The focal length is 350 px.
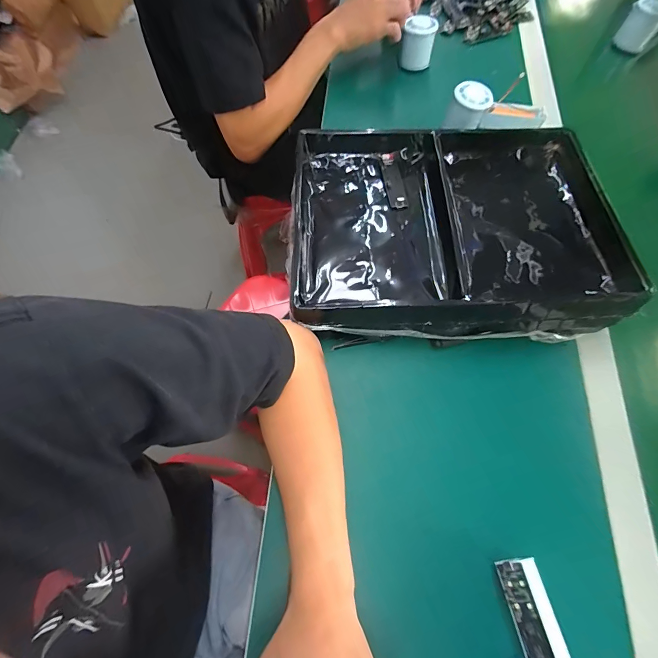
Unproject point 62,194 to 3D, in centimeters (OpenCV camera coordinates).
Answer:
(-124.7, -62.6, 162.4)

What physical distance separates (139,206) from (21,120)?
22.59 inches

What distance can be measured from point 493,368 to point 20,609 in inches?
17.40

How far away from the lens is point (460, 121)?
541 mm

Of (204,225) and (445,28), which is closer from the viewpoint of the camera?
(445,28)

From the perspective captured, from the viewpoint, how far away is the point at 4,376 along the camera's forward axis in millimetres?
155

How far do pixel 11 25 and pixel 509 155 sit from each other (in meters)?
2.19

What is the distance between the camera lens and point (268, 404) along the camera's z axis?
13.04 inches

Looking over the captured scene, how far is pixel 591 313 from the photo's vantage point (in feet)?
1.27

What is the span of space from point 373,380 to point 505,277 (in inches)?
7.73

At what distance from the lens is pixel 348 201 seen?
1.533ft

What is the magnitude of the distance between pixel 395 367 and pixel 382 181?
0.25 meters

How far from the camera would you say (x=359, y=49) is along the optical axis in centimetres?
63.0

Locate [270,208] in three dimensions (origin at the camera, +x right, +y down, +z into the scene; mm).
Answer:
(-158, -322, 951)

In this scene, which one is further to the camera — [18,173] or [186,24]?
[18,173]

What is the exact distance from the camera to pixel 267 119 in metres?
0.56

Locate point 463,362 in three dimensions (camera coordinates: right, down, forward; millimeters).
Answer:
(159, 41, 421)

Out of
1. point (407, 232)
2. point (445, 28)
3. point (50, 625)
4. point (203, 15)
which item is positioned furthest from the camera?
point (445, 28)

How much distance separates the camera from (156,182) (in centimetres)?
178.4

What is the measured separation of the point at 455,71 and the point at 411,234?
0.41 metres

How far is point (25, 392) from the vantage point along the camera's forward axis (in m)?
0.16

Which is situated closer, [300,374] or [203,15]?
[300,374]

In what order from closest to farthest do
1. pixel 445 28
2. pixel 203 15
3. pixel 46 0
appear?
pixel 203 15 → pixel 445 28 → pixel 46 0
